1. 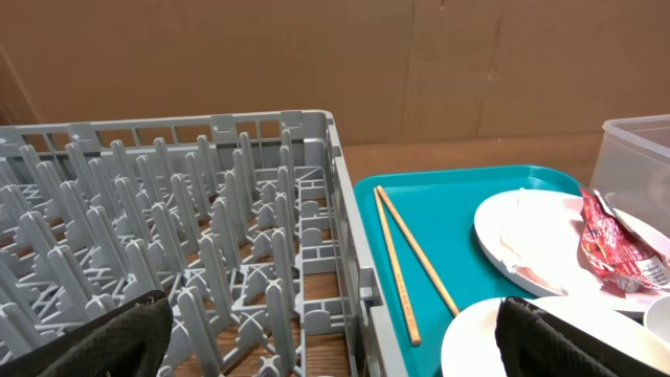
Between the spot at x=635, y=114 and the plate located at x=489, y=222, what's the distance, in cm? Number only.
50
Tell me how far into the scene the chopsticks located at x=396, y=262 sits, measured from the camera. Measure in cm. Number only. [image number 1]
34
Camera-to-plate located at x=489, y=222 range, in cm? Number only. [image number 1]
37
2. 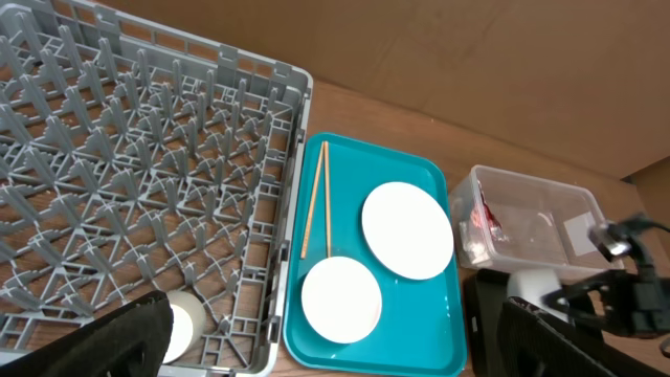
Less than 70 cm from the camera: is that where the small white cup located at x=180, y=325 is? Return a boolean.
true
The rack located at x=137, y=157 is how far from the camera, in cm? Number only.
51
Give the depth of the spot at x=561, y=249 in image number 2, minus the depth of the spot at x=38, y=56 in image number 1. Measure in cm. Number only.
25
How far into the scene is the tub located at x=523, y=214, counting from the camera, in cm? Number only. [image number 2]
76
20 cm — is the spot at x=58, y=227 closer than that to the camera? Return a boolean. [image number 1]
false
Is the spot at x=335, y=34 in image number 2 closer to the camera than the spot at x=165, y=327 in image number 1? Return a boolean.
false
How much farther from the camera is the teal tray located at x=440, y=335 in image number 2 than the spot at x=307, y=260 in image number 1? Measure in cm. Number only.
23
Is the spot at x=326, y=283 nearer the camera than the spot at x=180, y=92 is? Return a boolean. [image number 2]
true
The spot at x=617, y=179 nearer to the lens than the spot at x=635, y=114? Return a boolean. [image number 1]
true
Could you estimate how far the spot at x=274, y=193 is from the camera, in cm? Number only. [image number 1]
44
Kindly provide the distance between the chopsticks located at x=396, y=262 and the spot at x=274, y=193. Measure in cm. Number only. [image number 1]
18
